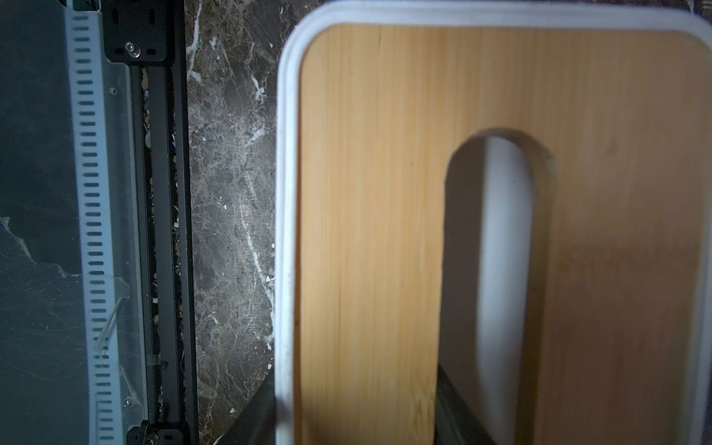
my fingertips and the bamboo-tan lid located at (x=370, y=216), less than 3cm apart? no
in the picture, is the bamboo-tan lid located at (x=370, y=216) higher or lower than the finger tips higher
